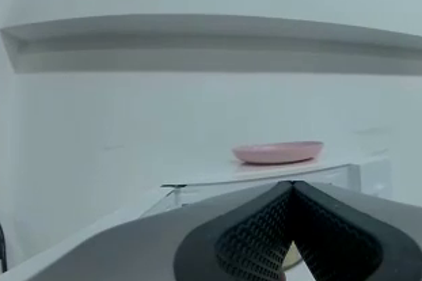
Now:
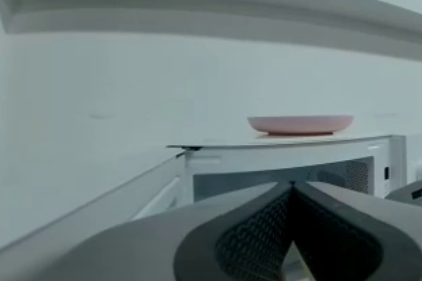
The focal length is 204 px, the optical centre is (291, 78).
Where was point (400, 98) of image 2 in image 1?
[386, 114]
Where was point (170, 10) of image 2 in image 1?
[164, 48]
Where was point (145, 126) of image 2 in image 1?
[150, 155]
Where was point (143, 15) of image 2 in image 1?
[141, 55]
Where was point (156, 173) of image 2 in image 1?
[154, 209]
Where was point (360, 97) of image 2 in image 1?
[344, 116]
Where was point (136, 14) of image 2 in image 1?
[134, 54]
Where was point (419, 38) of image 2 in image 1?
[404, 53]
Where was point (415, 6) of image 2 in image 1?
[395, 25]
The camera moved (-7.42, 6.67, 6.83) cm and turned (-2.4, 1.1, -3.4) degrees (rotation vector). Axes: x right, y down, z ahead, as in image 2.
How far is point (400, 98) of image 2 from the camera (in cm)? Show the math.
In image 1: (386, 114)
Lens distortion: too large to triangulate
Depth by eye ≈ 86.8 cm
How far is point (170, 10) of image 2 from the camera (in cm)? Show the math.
In image 1: (164, 48)
Lens distortion: too large to triangulate
Depth by eye ≈ 64.8 cm
